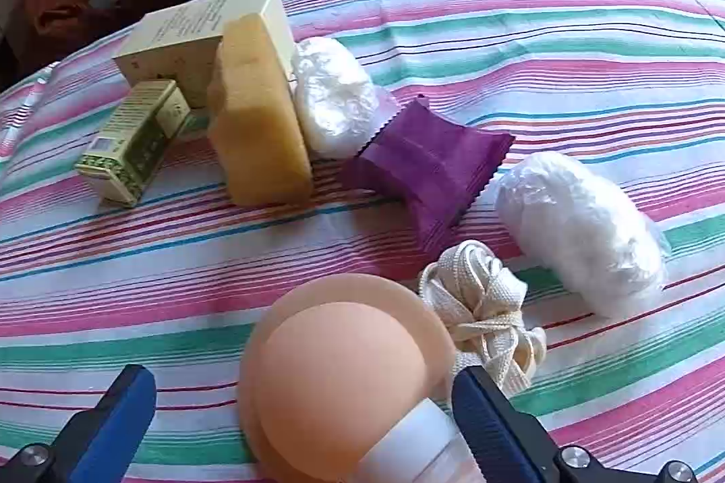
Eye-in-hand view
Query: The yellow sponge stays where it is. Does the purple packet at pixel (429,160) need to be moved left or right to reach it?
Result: left
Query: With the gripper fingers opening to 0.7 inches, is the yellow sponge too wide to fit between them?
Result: yep
